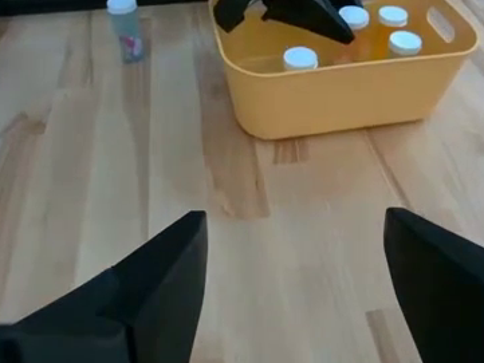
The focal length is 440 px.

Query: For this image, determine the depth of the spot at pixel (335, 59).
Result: That's 41.4 cm.
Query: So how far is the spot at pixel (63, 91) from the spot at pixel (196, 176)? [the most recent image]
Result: About 17.1 cm, straight-line.
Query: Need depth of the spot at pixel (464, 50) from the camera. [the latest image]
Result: 32.7 cm or so.
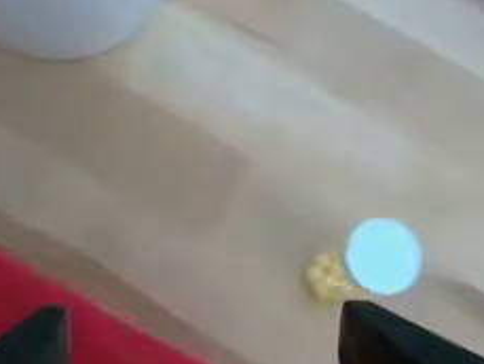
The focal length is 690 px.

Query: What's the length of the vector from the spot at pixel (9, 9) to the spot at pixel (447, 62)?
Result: My estimate is 19.0 cm.
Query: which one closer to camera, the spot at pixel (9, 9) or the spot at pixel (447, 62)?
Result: The spot at pixel (9, 9) is closest.
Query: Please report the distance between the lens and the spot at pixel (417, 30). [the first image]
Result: Close to 38.8 cm.
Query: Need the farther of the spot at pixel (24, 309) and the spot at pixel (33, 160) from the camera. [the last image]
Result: The spot at pixel (33, 160), it's more distant.
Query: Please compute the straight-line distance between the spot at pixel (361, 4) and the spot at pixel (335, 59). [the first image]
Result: Best guess: 5.7 cm.
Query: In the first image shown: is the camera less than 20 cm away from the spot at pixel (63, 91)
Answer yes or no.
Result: No
